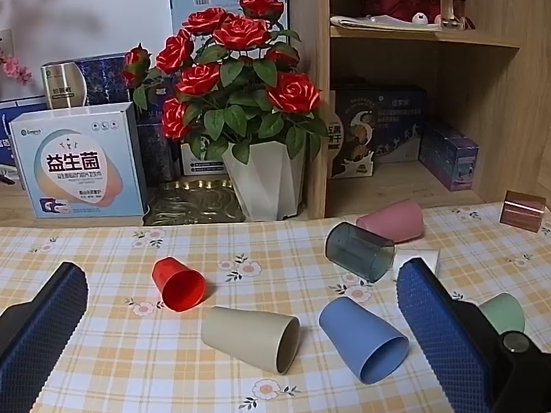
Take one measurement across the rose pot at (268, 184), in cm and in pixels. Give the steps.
Actual span ~ 13.3 cm
Edges: (232, 181), (302, 181)
Span in the image = 302 - 232 = 70 px
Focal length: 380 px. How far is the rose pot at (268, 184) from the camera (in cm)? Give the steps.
Distance from the camera = focal length * actual span / span in the image = 380 * 13.3 / 70 = 72.2 cm
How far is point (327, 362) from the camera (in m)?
0.41
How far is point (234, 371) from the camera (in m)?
0.41
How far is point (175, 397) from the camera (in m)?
0.37
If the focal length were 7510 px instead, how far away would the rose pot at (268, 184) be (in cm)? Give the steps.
Distance from the camera = focal length * actual span / span in the image = 7510 * 13.3 / 70 = 1426.9 cm
